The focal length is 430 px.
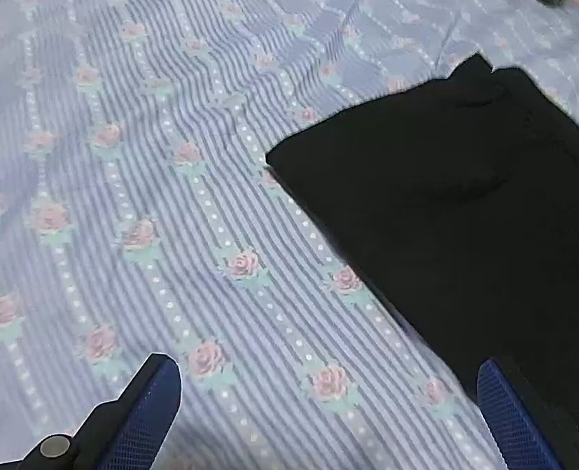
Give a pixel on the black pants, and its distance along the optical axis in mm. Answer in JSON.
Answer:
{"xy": [474, 217], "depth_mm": 290}

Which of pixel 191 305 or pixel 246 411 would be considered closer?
pixel 246 411

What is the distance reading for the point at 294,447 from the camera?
20.5 centimetres

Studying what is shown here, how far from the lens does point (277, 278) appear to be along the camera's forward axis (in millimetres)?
254

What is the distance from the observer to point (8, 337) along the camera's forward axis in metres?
0.212

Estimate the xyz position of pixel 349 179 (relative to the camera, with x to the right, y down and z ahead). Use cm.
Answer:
(4.1, -3.8, 28.8)

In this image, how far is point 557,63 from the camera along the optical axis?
0.440m

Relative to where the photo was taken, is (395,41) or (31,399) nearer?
(31,399)

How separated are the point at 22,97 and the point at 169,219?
19.4 cm

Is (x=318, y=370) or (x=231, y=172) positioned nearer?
(x=318, y=370)

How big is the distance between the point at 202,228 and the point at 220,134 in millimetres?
79

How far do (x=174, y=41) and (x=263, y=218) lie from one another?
8.02 inches

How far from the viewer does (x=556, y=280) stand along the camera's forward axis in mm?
266

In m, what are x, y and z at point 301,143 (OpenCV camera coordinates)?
(0.008, -0.063, 0.293)

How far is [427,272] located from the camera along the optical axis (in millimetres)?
257

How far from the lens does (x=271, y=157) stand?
288 mm

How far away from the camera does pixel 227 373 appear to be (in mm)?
222

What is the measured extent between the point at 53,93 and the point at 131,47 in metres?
0.081
